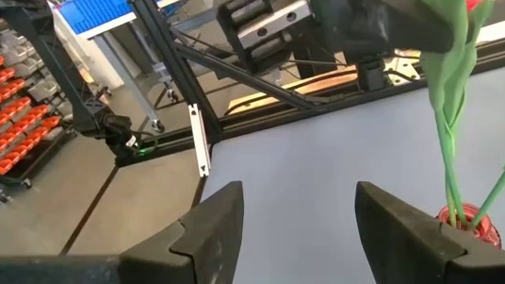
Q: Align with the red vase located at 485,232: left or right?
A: Right, I think.
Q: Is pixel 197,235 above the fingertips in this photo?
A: No.
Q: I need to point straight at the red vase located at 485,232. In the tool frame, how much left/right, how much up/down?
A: The gripper should go 14.7 cm to the right and 8.4 cm down.
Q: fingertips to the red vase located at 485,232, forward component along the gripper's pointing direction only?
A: Looks like 9.3 cm.
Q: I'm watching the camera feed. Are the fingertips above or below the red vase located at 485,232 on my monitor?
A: The fingertips appear above the red vase located at 485,232 in the photo.
